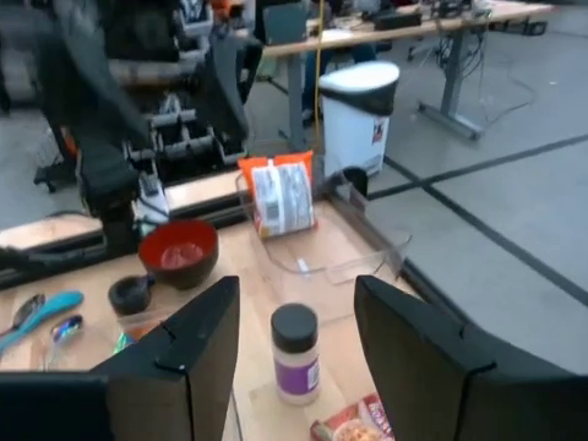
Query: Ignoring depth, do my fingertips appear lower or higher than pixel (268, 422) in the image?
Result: higher
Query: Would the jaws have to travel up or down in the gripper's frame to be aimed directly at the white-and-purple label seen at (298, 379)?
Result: down
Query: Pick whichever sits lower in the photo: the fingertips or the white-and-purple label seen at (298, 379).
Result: the white-and-purple label seen at (298, 379)
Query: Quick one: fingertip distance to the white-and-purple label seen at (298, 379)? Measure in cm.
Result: 31.2 cm
